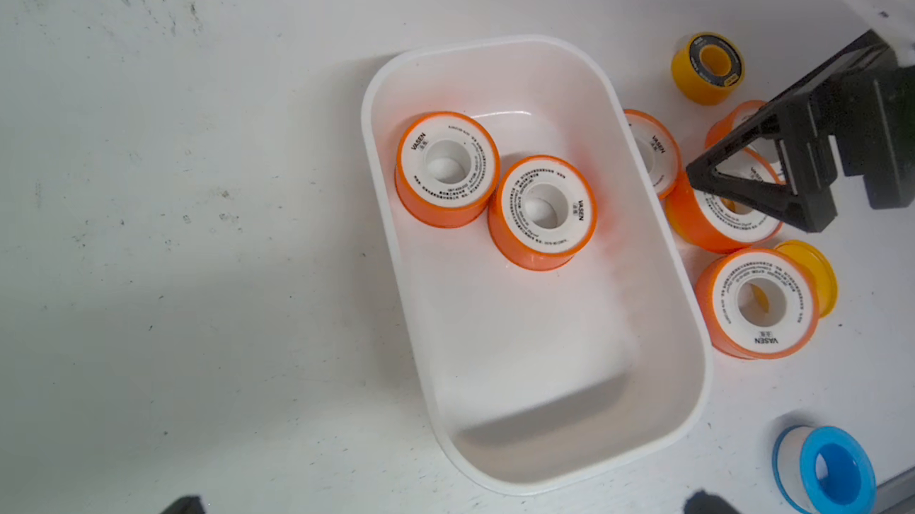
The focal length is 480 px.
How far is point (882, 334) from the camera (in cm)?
36.4
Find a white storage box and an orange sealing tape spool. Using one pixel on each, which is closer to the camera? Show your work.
White storage box: at (564, 370), depth ≈ 31.2 cm
Orange sealing tape spool: at (541, 211), depth ≈ 34.5 cm
Depths: 31.2 < 34.5
Closer to the camera: white storage box
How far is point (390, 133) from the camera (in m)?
0.32
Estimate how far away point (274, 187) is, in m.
0.32
